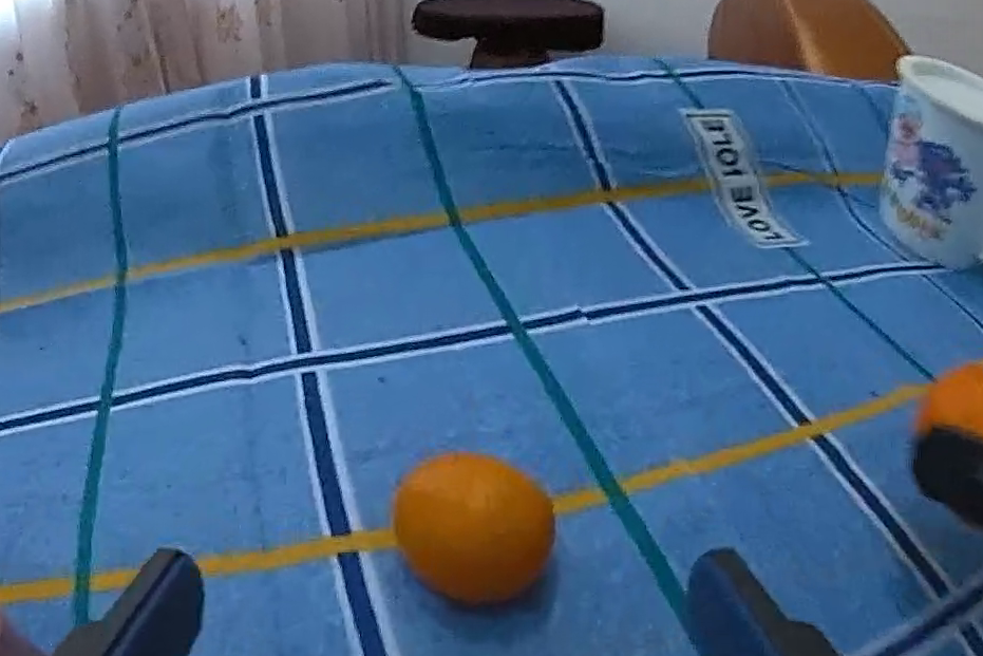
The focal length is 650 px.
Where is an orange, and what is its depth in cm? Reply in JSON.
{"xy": [474, 526], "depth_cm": 14.4}
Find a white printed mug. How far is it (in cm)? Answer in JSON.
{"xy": [967, 145], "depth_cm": 22.4}
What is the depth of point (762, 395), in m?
0.203
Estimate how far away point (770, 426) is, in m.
0.193
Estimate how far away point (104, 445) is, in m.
0.199
